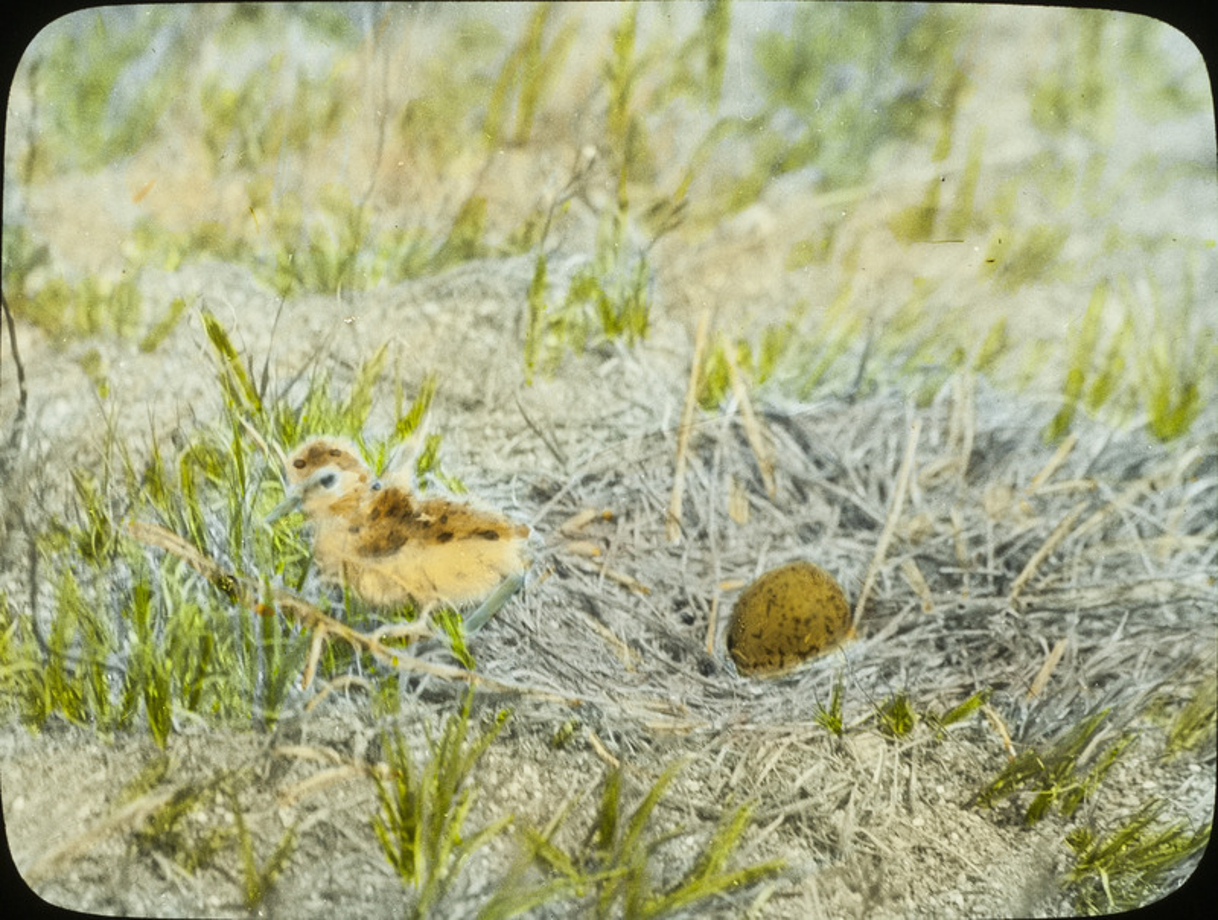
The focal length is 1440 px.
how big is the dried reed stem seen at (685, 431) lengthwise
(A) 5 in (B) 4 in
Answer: (B)
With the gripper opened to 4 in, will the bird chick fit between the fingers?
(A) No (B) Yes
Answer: (B)
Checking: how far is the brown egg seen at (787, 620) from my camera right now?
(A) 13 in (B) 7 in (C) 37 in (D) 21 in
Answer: (D)
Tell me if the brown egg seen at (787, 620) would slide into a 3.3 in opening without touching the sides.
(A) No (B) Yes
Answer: (B)
